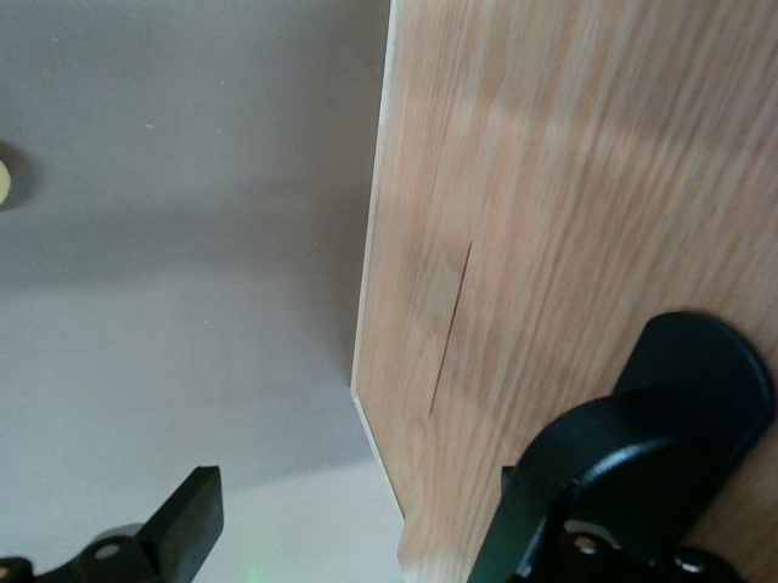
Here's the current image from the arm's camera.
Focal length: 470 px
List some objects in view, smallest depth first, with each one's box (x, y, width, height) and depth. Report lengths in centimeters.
1. wooden board: [354, 0, 424, 583]; 15.9 cm
2. yellow round object: [0, 160, 11, 45]; 24.7 cm

